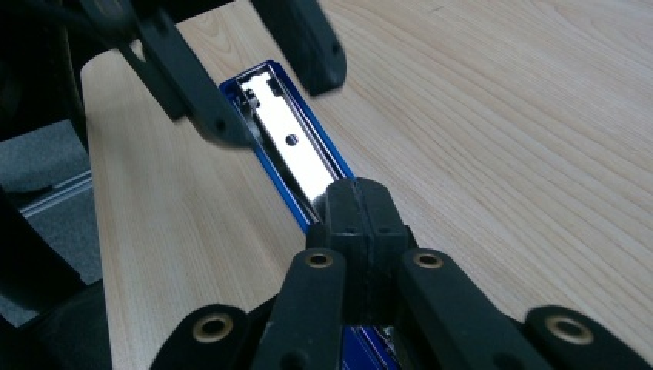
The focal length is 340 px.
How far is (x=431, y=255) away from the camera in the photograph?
0.236 ft

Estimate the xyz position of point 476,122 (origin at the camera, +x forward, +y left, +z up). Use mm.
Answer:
(201, -91, 37)

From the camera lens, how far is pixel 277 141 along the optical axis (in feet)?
0.34

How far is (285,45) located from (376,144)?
101 mm

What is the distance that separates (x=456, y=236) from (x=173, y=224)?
0.15m

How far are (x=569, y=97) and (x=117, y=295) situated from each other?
276 mm

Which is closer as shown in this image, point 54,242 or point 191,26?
point 191,26

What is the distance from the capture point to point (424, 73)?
237 millimetres

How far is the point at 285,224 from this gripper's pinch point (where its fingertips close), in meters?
0.07

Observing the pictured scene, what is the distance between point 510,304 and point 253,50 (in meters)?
0.27

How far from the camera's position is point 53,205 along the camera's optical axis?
44.20 inches

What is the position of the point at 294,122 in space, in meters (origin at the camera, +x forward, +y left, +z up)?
(0.105, 0.010, 0.019)

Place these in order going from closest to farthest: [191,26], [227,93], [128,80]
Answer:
1. [227,93]
2. [128,80]
3. [191,26]

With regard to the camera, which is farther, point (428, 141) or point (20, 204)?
point (20, 204)

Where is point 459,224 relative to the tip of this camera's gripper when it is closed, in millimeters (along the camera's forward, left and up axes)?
(50, -56, -13)

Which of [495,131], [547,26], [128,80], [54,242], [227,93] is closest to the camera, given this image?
[227,93]

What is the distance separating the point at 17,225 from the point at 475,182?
39.8 centimetres

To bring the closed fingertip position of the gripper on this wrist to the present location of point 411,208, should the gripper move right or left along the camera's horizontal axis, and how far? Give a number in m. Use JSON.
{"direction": "right", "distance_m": 0.035}

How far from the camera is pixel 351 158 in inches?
7.81

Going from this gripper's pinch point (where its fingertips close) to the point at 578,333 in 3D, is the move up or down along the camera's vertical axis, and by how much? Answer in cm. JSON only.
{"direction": "down", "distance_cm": 1.8}

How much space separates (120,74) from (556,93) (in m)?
0.34

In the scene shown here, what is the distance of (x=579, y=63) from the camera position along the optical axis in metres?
0.22

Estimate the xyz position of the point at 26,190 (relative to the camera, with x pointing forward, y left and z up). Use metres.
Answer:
(1.193, 1.073, -0.021)

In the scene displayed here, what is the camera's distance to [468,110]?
8.18 inches

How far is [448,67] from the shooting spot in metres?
0.24

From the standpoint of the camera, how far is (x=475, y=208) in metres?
0.17

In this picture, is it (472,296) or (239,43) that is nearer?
(472,296)
